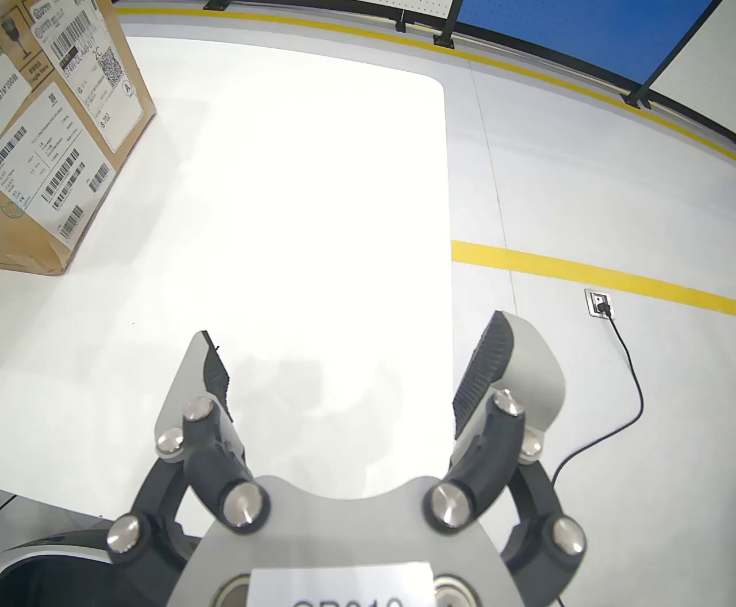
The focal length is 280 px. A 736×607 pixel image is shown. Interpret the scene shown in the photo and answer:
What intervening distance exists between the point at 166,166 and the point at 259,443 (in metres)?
0.302

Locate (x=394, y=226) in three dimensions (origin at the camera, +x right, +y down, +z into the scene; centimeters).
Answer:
(4.2, -8.3, 30.3)

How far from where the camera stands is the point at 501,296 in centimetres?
98.1

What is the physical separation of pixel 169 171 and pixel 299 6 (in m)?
2.257

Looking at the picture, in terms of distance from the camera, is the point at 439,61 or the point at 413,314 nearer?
the point at 413,314

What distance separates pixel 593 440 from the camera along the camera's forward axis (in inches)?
31.85

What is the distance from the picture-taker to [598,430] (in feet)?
2.710

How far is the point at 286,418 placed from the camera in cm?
22.0

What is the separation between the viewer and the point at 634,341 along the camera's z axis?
987mm

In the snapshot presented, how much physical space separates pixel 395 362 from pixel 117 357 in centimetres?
22.8

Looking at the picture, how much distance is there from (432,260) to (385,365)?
12.4 centimetres

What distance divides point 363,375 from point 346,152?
10.53 inches

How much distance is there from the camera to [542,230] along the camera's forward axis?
116.4 cm

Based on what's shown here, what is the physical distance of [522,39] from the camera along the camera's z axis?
1.630 meters

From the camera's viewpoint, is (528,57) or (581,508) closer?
(581,508)

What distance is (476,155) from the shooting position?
1306 mm

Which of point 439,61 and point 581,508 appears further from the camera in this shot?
point 439,61

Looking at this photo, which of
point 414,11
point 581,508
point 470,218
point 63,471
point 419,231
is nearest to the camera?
point 63,471

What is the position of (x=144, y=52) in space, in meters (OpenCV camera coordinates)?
(-0.312, -0.376, 0.378)

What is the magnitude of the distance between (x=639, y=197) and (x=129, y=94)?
6.953 feet

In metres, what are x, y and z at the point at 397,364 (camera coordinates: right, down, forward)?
(0.036, 0.055, 0.246)

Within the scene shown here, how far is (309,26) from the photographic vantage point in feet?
5.433

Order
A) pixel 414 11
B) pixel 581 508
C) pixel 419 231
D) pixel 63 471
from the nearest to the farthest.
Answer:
pixel 63 471, pixel 419 231, pixel 581 508, pixel 414 11
